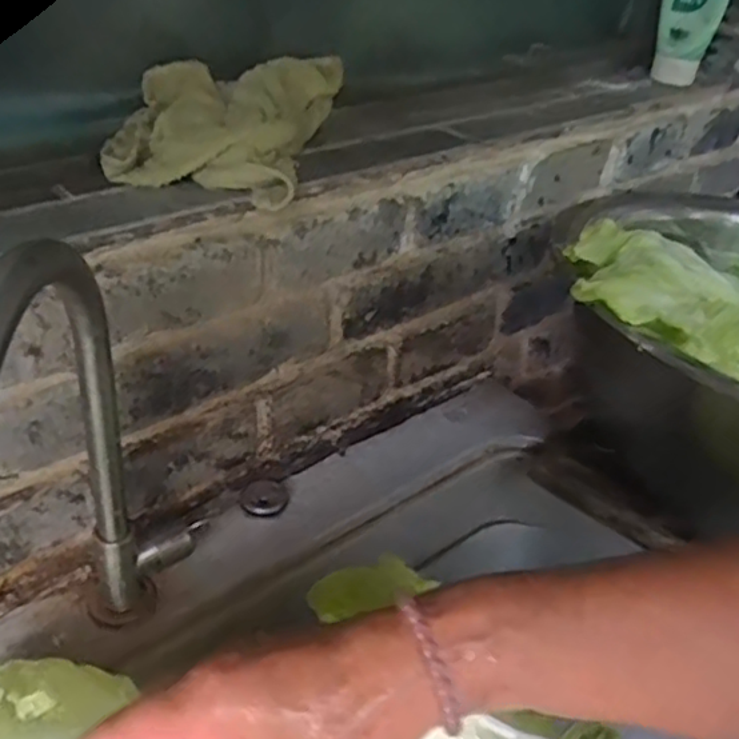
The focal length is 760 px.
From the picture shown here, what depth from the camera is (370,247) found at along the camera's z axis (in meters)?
0.551

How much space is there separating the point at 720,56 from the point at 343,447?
0.531 meters

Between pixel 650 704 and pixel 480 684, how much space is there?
0.060m

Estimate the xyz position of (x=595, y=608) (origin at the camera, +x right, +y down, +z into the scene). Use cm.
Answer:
(7.8, 8.2, 26.2)

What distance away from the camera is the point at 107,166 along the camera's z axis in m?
0.456

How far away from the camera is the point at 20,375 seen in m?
0.421

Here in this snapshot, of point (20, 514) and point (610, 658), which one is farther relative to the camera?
point (20, 514)

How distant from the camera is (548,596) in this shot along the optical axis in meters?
0.265

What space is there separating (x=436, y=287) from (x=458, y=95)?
164 mm

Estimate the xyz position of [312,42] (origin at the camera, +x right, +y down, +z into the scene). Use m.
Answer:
(-0.125, -0.724, 1.683)

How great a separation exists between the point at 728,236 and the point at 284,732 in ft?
2.225

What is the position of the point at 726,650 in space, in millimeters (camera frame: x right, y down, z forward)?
(121, 95, 259)

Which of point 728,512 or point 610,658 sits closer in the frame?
point 610,658

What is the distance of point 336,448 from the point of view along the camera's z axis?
0.634 meters

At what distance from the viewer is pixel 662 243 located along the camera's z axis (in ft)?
1.739

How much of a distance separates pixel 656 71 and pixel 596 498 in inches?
16.97

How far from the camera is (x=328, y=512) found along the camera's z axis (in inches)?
22.75

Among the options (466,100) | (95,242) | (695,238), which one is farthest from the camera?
(695,238)

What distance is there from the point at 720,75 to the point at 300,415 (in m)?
0.545

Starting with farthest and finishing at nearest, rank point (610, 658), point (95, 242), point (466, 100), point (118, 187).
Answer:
point (466, 100) > point (118, 187) > point (95, 242) > point (610, 658)

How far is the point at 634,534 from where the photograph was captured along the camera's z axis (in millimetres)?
570

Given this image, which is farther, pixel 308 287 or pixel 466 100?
pixel 466 100

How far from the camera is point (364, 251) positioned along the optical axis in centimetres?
55.0
